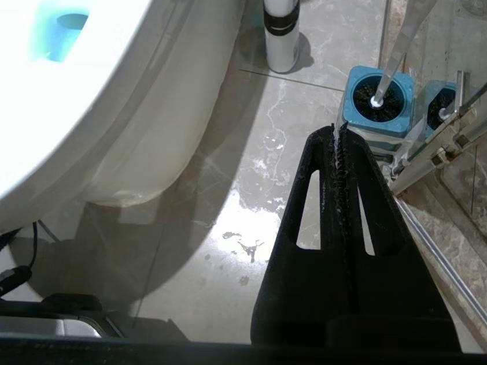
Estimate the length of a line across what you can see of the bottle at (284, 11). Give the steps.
True span: about 5.9 cm
Edges: (263, 11), (299, 11)
Span in the image = 299 - 263 = 36 px
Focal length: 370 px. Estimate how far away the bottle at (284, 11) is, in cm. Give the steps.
Distance = focal length * true span / span in the image = 370 * 5.9 / 36 = 60.6 cm
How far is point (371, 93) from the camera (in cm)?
57.7
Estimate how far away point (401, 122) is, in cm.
54.5
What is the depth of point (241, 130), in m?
0.72
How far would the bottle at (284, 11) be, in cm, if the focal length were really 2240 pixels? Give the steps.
Distance = focal length * true span / span in the image = 2240 * 5.9 / 36 = 367.1 cm
